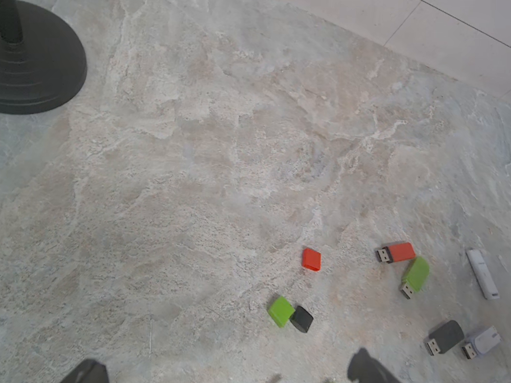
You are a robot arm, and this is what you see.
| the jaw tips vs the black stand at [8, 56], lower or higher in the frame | lower |
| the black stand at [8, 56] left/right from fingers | 18.2 cm left |
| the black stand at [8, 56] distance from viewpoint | 26.3 cm |
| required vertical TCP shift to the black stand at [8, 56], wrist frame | 5.8 cm up |
